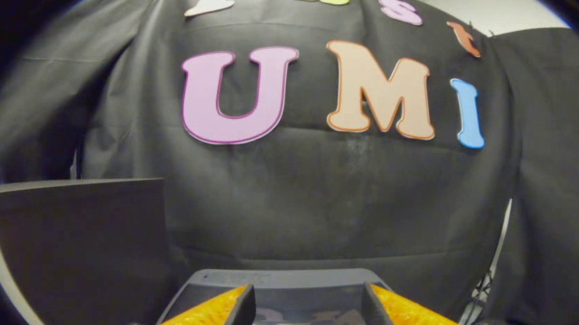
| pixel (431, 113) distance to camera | 56.3 centimetres |
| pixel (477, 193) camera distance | 55.8 centimetres |
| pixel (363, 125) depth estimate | 54.1 centimetres |
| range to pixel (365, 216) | 52.8 centimetres |
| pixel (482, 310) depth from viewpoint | 51.1 centimetres |
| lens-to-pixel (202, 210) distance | 51.1 centimetres |
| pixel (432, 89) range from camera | 57.1 centimetres |
